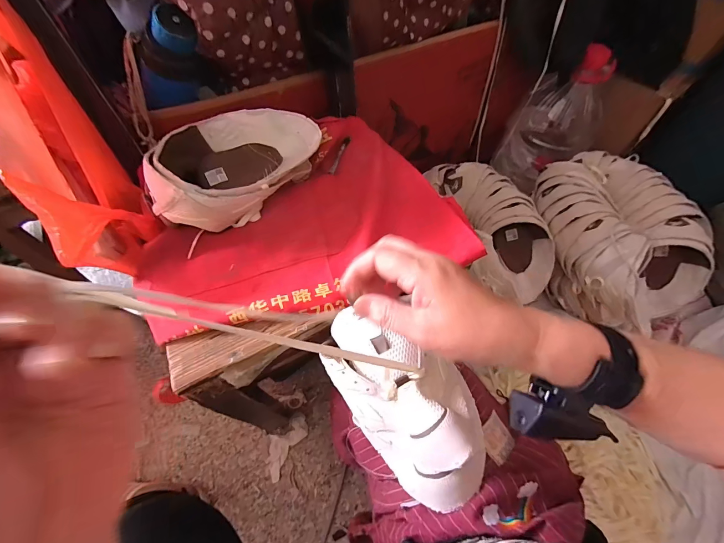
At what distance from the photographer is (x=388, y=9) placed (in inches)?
20.97

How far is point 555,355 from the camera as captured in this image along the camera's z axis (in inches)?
8.68

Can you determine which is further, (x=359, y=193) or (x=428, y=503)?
(x=359, y=193)

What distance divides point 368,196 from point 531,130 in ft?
2.19

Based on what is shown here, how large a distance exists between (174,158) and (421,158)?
1.958 ft

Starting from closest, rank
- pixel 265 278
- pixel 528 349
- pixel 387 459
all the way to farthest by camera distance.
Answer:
1. pixel 528 349
2. pixel 387 459
3. pixel 265 278

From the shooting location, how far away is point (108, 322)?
0.14 meters

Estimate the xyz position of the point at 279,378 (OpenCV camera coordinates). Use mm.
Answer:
(-209, 269, 817)

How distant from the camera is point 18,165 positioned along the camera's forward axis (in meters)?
0.35

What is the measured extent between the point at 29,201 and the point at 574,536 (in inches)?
24.40

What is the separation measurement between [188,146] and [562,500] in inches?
25.62

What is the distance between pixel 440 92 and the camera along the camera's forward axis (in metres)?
0.73

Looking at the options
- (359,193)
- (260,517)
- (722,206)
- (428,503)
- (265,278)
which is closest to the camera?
(428,503)

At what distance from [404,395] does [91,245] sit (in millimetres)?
395

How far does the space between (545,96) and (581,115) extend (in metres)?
0.10

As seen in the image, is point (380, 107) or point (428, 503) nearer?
point (428, 503)

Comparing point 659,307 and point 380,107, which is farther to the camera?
point 659,307

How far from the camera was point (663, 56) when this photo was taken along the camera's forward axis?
31.22 inches

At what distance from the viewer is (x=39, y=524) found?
124 mm

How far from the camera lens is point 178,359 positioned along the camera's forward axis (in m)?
0.38

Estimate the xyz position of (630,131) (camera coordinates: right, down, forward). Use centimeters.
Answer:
(72.7, -38.1, 88.0)

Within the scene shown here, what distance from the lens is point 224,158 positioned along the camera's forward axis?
477 millimetres

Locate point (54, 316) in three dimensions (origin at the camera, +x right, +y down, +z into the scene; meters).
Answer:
(-0.127, 0.018, 0.133)
